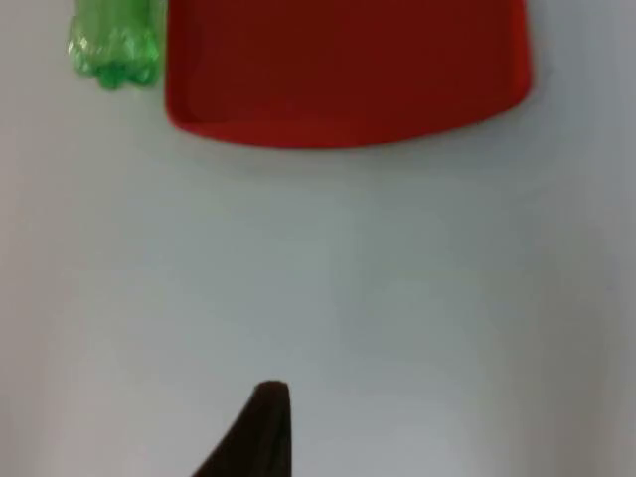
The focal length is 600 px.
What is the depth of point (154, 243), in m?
0.43
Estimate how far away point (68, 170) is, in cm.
45.5
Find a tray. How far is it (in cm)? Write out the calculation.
Position in the image: (347, 69)
Edges: (166, 74), (532, 74)
Apparent span = 532 - 166 = 366 px
Physical span ≈ 25.3 cm
Distance = focal length × physical span / apparent span = 600 × 25.3 / 366 = 41.5 cm
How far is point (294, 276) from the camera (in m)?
0.40
